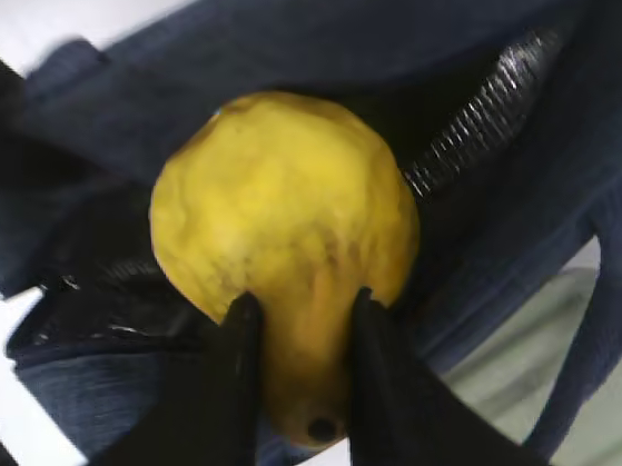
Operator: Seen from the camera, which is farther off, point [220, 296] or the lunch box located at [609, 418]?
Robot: the lunch box located at [609, 418]
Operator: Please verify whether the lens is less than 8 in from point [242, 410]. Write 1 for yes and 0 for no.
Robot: 1
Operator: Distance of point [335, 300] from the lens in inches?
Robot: about 4.2 in
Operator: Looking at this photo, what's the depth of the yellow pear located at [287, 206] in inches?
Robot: about 4.2 in
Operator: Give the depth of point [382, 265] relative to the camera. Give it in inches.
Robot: about 4.6 in
